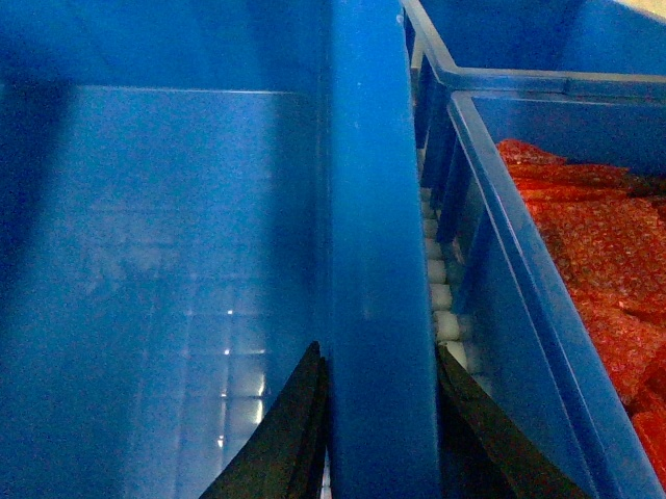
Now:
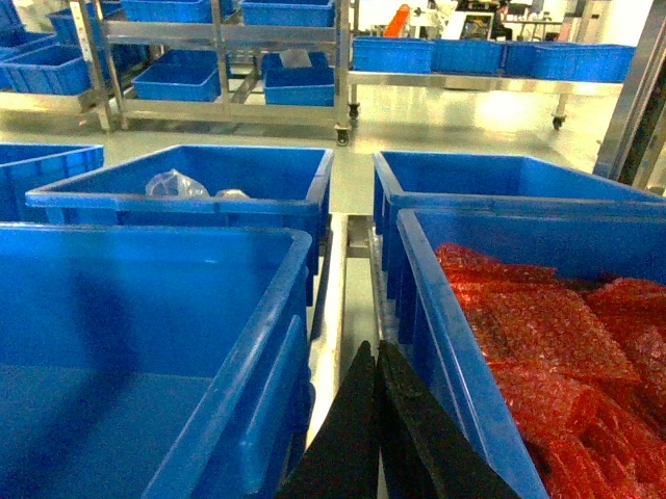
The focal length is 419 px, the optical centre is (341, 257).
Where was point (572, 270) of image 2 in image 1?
[638, 165]
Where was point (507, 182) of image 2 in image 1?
[557, 29]
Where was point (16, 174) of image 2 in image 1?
out of view
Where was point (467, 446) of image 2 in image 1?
on the gripper
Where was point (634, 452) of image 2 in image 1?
out of view
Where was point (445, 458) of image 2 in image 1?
on the gripper
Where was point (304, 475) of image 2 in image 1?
on the gripper
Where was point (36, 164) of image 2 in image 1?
out of view
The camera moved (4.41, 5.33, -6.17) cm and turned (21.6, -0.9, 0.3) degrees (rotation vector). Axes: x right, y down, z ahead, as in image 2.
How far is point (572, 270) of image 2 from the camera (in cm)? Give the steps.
In image 1: (638, 165)
Lens distortion: small
Corrected for the turn = (638, 165) rotated by (-21.6, 0.9, -0.3) degrees = (644, 323)
Shift in x = 644 - 572 = 72 px
Pixels from centre = 644 - 341 = 303 px
Depth = (focal length * move right - pixels from centre * move ahead) / shift = (419 * 4.41 - 303 * (-6.17)) / 72 = (1847.79 - (-1869.51)) / 72 = 3717.3 / 72 = 51.6 cm
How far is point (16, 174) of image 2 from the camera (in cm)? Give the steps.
In image 1: out of view, so can't triangulate
Depth by eye: about 70.9 cm
